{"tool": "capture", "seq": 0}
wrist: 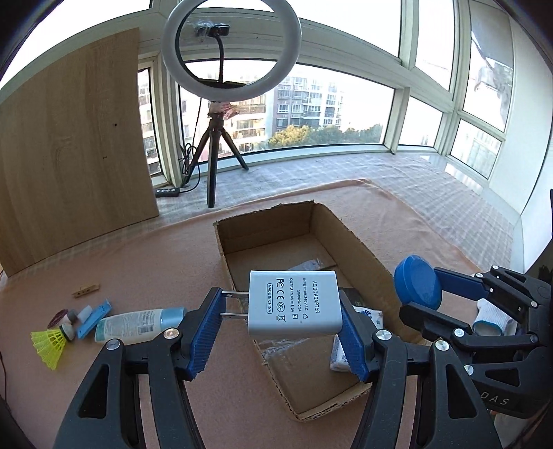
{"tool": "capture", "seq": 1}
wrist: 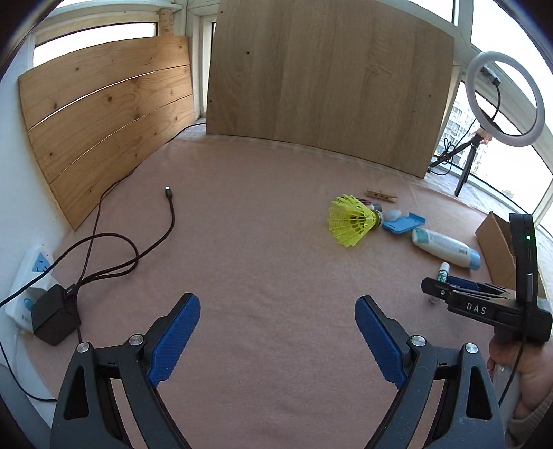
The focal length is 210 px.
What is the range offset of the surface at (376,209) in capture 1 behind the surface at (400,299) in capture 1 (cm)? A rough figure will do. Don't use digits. eight centimetres
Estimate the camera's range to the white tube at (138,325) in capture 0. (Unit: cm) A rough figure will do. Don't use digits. nineteen centimetres
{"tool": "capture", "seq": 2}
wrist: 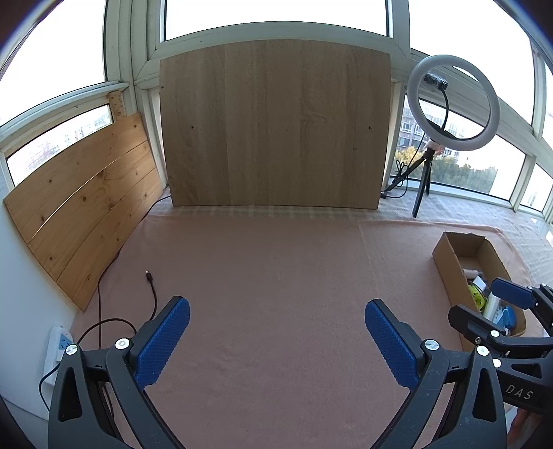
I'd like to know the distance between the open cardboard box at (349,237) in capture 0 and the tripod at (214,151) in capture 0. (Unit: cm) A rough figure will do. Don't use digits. thirty-one centimetres
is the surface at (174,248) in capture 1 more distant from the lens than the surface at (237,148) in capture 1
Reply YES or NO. NO
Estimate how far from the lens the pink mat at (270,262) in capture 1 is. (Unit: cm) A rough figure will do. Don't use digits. twenty-three centimetres
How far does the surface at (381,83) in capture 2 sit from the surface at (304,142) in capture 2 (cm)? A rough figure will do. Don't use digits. twenty-four centimetres
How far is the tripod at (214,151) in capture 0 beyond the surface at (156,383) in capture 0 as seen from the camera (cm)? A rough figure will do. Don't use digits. thirty-five centimetres
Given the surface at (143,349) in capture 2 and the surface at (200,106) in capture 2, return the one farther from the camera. the surface at (200,106) in capture 2
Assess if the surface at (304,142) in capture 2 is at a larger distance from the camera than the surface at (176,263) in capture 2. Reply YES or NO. YES
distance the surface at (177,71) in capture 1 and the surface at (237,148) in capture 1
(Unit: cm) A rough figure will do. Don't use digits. twenty-eight centimetres
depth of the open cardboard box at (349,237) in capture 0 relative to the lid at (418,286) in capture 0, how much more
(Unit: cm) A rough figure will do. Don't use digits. sixteen centimetres
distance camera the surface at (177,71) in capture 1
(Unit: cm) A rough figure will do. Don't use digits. thirty-six centimetres
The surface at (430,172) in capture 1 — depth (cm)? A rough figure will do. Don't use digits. forty-seven centimetres
